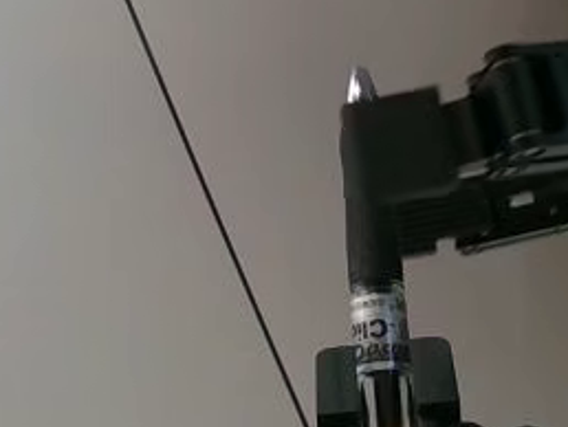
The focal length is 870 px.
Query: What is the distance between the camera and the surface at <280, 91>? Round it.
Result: I'd estimate 62 centimetres.
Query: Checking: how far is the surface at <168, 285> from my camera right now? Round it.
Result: Estimated at 54 centimetres.
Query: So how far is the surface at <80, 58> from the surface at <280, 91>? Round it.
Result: Estimated: 15 centimetres.
